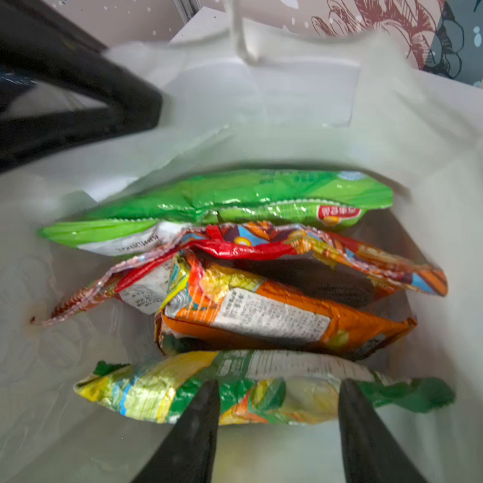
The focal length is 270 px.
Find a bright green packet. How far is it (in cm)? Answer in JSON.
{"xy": [326, 200], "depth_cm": 12.7}
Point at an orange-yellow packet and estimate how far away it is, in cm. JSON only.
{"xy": [224, 307], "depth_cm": 14.1}
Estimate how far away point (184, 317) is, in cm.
14.9
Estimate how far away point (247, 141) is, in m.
0.129
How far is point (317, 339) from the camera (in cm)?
14.8
